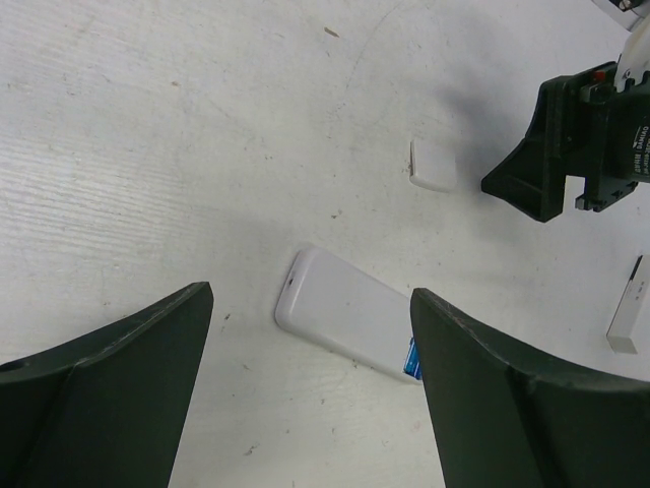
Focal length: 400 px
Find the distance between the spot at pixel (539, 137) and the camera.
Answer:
It's 28 cm away.
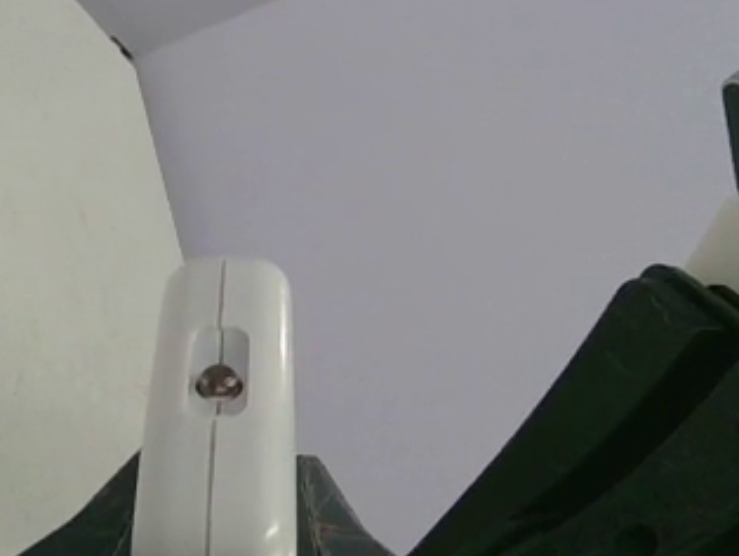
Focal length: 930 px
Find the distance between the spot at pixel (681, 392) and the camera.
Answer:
It's 21 cm away.
